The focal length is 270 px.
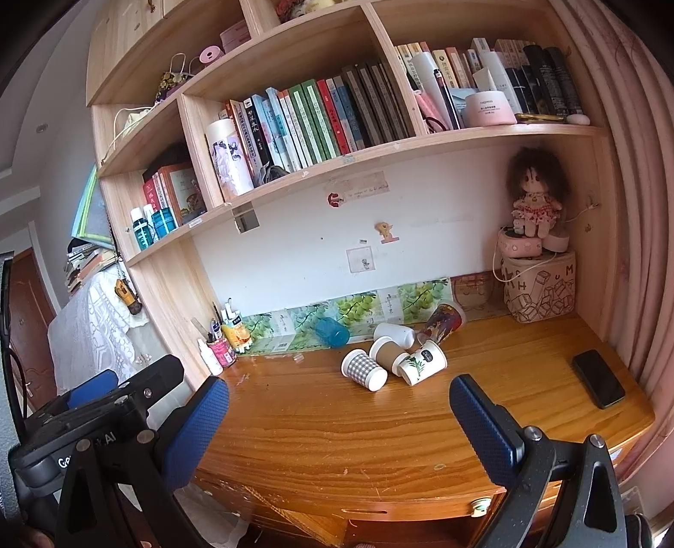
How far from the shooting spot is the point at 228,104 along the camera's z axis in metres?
0.476

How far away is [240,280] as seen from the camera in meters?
0.852

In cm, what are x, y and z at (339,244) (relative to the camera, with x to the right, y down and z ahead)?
(0.8, -8.3, 73.3)

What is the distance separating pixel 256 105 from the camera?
1.567 ft

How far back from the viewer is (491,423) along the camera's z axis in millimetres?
67

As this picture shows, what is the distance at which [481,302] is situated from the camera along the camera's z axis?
688 millimetres

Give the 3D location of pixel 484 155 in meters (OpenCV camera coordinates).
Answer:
(0.370, -0.312, 0.554)

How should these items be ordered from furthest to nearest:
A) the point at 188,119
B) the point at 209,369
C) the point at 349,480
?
the point at 209,369 → the point at 188,119 → the point at 349,480

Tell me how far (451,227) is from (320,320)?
1.489ft

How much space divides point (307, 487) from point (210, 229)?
0.786 metres

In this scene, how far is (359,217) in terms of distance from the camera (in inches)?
27.32

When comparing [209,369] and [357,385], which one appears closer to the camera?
[357,385]

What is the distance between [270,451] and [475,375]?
43.9cm

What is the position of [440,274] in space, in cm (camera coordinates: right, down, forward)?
(28.4, -0.2, 69.4)

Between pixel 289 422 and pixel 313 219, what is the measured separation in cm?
51.8

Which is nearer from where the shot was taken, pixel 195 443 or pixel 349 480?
pixel 195 443

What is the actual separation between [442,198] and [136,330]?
3.106 ft

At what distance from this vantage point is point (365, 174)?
2.129ft

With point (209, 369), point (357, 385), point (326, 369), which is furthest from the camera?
point (209, 369)

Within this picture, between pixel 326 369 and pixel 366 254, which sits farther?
pixel 366 254

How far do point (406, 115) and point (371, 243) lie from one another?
15.10 inches

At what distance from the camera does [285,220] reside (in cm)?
74.2

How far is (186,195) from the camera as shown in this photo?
2.207 ft
